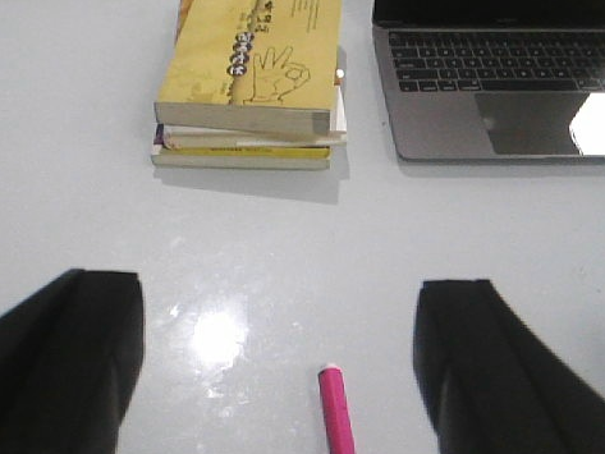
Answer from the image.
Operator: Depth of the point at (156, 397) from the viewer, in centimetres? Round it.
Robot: 41 cm
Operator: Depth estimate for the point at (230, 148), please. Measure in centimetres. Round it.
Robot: 53 cm
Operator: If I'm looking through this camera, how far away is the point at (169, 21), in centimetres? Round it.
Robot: 67 cm
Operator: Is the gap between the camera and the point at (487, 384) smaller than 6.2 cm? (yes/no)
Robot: no
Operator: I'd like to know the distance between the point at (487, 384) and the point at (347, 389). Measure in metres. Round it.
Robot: 0.35 m
